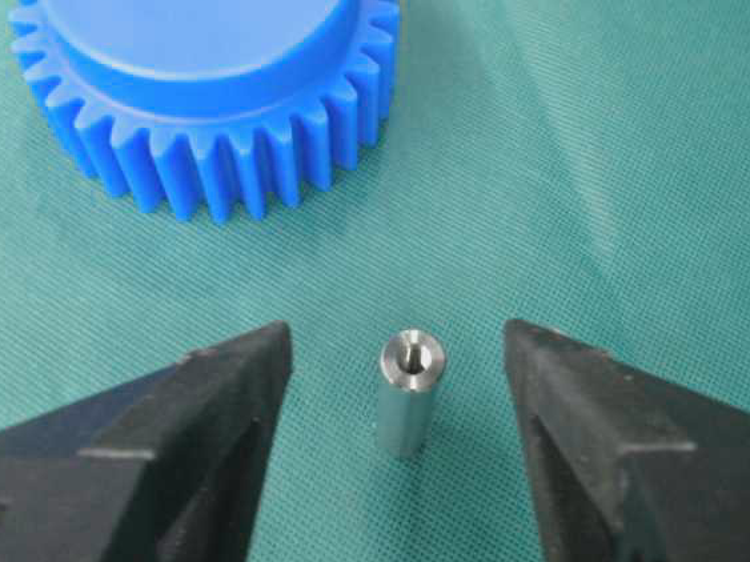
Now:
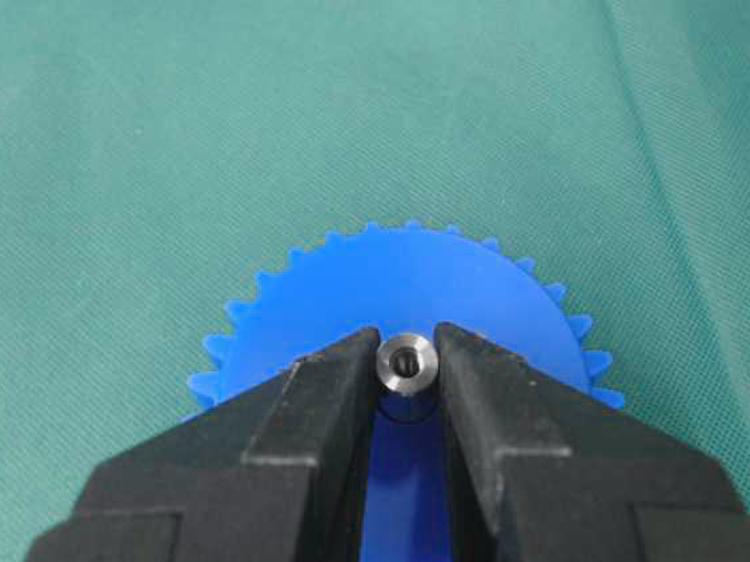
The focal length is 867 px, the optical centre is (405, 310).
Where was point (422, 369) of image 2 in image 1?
moved
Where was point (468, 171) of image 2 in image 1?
out of view
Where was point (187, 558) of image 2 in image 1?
on the gripper
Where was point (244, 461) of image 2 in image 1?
on the gripper
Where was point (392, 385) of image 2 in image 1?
moved
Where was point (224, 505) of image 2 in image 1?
on the gripper
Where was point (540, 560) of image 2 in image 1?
on the gripper
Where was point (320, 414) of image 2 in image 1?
on the gripper
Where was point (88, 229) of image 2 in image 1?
out of view
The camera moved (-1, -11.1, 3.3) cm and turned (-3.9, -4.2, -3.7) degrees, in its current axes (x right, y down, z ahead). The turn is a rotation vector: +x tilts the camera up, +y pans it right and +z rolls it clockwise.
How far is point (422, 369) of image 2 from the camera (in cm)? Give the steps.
In image 1: it moved, so can't triangulate
Depth: about 14.9 cm
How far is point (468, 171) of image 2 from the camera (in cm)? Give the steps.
In image 1: out of view, so can't triangulate
Depth: about 22.4 cm
